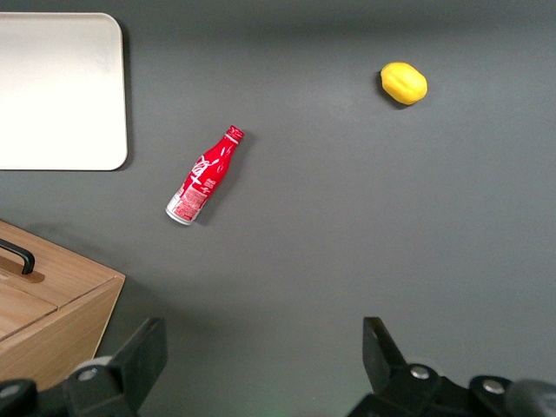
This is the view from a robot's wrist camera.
Query: the depth at the coke bottle at (203, 175), in mm? Roughly is fine.
Result: 559
Query: Tell me if the yellow lemon at (403, 82) is farther away than the wooden two-drawer cabinet at (52, 321). Reply YES or NO.
Result: YES
Query: Say the depth of the tray at (62, 87). Give it in mm. Roughly is fine.
Result: 595
Query: What depth would a depth sensor at the camera report for the spot at (107, 55), in mm? Roughly is fine.
Result: 591
Query: From this vantage point, how far off is the spot at (524, 383), in mm? Roughly is fine.
Result: 103
Query: How far away does the spot at (37, 54) sit from the point where this was shot, in mm? Roughly is fine.
Result: 591
Query: what depth is the spot at (72, 232) at
Give it in mm. Roughly is fine.
Result: 622
